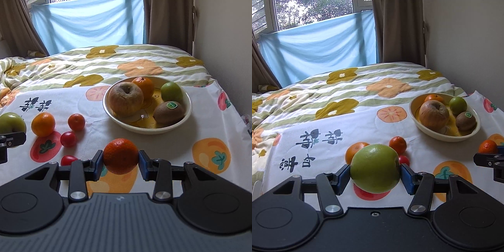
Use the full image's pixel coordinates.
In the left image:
In this image, the depth of the surface at <61, 123> is roughly 31.9 cm.
The mandarin @ <120, 155> is at a depth of 12.6 cm.
The distance separating the mandarin @ <120, 155> and the bowl @ <187, 114> is roughly 20.0 cm.
